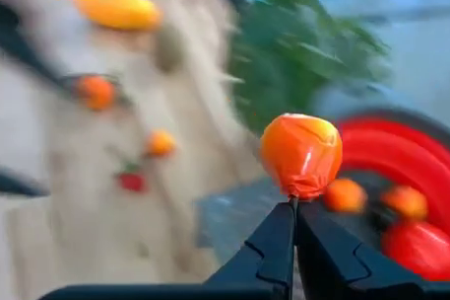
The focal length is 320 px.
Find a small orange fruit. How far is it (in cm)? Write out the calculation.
Pixel: (345, 197)
Edge pixels: (344, 211), (346, 178)
Span in the image = √((346 - 344)² + (211 - 178)²) = 33 px
Actual span ≈ 2.9 cm
Depth = focal length × actual span / span in the image = 320 × 2.9 / 33 = 28.1 cm
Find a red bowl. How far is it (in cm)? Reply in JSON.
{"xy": [400, 145], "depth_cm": 29.9}
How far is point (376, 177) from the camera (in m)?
0.322
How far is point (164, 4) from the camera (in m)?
0.581
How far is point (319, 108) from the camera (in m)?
0.254
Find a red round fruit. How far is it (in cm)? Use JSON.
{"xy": [417, 244], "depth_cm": 26.3}
